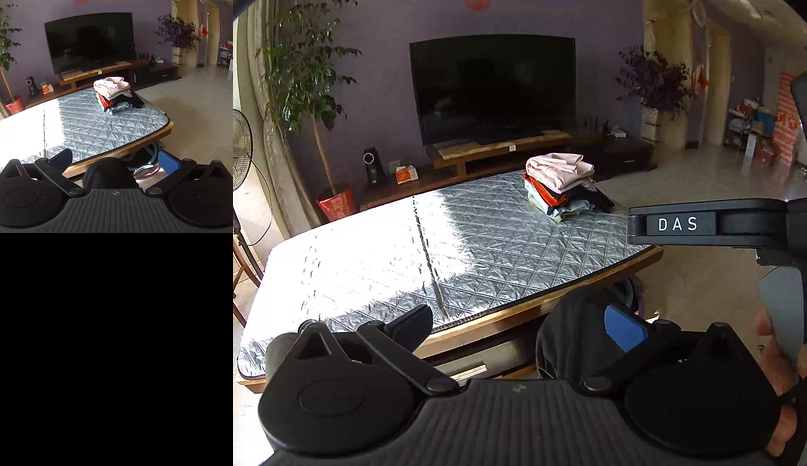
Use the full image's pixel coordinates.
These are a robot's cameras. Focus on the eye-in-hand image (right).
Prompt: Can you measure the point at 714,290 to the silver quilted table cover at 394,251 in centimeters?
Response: 134.5cm

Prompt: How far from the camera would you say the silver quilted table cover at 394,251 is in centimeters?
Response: 70.8cm

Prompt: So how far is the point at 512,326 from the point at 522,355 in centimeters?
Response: 12.6cm

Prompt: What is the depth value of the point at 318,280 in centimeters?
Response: 61.0cm

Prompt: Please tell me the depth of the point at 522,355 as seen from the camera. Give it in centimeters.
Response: 63.0cm

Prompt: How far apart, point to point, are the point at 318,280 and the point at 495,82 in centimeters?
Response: 138.7cm

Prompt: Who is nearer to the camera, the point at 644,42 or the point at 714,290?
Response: the point at 714,290

